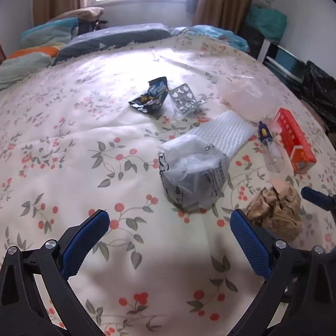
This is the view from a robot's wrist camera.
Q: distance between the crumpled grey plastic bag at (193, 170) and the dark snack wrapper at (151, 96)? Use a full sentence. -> distance from the crumpled grey plastic bag at (193, 170) to the dark snack wrapper at (151, 96) is roughly 223 millimeters
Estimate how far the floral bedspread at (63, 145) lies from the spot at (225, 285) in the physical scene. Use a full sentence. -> Measured point to point, the spot at (225, 285) and the floral bedspread at (63, 145) are 314 millimeters apart.
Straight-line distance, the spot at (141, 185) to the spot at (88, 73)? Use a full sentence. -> The distance separating the spot at (141, 185) and the spot at (88, 73) is roughly 452 millimeters.
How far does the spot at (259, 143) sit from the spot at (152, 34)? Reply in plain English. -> Straight-line distance, the spot at (152, 34) to the spot at (259, 143): 709 millimeters.
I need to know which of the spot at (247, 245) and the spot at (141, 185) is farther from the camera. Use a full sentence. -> Of the spot at (247, 245) and the spot at (141, 185), the one sitting further away is the spot at (141, 185).
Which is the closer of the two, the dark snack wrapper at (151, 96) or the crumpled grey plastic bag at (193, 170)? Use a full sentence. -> From the camera's viewpoint, the closer of the dark snack wrapper at (151, 96) and the crumpled grey plastic bag at (193, 170) is the crumpled grey plastic bag.
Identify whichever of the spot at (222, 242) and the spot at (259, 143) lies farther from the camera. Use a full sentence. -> Of the spot at (222, 242) and the spot at (259, 143), the more remote from the camera is the spot at (259, 143).
